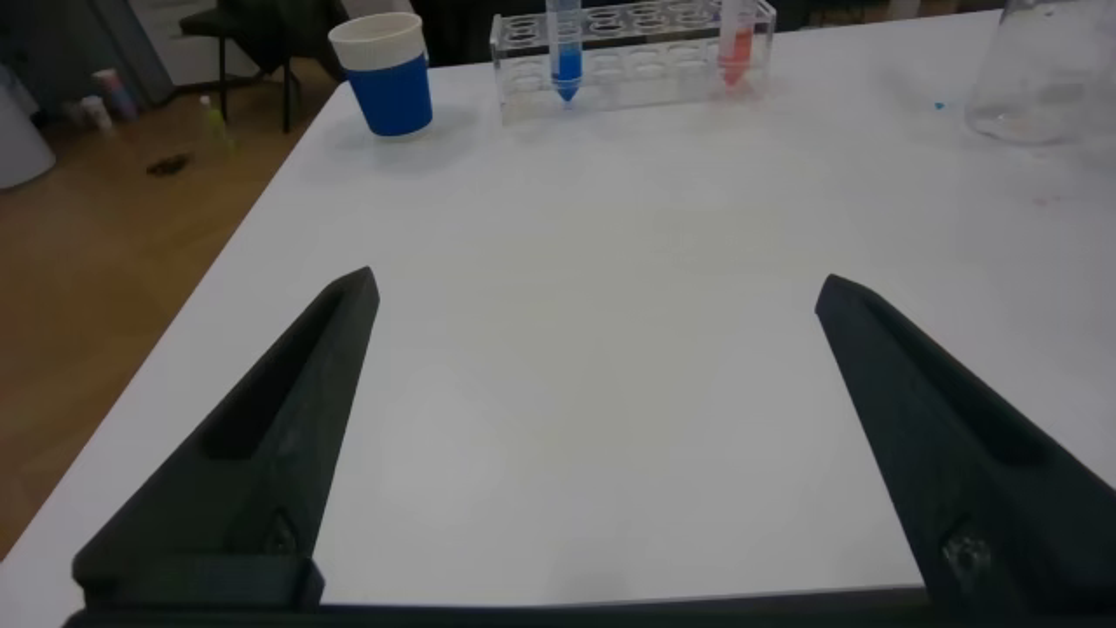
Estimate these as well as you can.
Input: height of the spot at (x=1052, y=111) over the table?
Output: 1.1 in.
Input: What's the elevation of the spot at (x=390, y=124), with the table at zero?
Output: 0.7 in.
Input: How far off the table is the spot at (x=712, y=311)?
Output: 0.0 in.
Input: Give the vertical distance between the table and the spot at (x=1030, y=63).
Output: 2.3 in.
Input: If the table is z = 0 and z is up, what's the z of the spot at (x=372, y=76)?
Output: 2.5 in.
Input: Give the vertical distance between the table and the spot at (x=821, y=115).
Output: 0.0 in.
